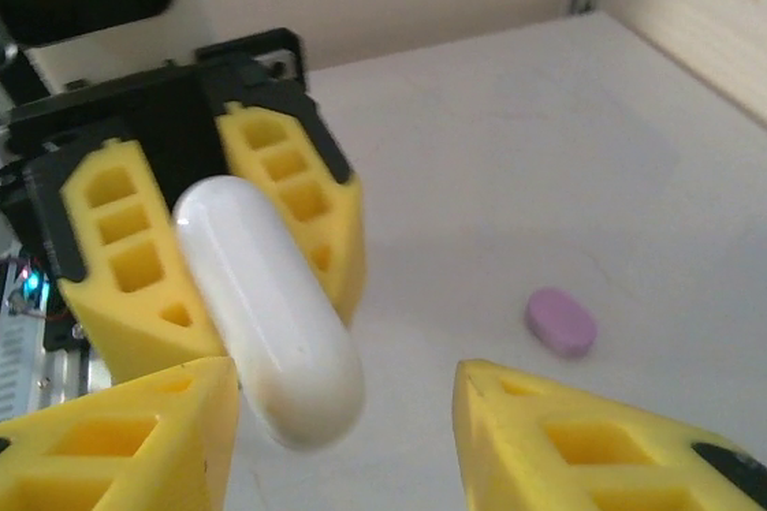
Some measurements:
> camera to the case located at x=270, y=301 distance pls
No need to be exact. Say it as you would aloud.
Four inches
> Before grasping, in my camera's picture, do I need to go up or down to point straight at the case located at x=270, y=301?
Up
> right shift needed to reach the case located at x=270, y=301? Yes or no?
No
